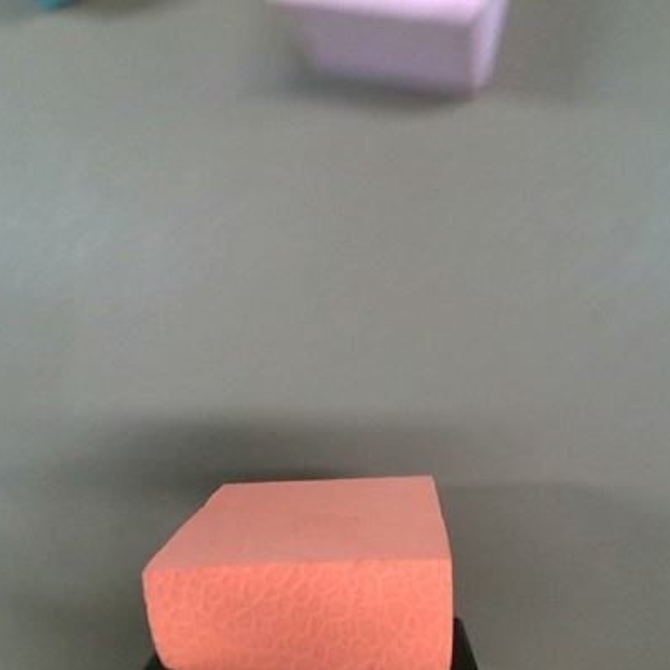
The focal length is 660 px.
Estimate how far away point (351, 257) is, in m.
0.255
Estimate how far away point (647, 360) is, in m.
0.237
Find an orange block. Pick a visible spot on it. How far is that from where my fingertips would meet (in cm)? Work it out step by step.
Where the fingertips would meet: pixel (319, 645), depth ≈ 16.4 cm
Orange block: pixel (299, 598), depth ≈ 12.0 cm
Forward = object depth − fingertip depth = 12.0 − 16.4 = -4.4 cm
Right of the fingertips ≈ -0.1 cm
Down from the fingertips ≈ -2.5 cm
Straight-line distance = √(forward² + right² + down²) = √((-4.4)² + (-0.1)² + (-2.5)²) = 5.1 cm
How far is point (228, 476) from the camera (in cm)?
27.5
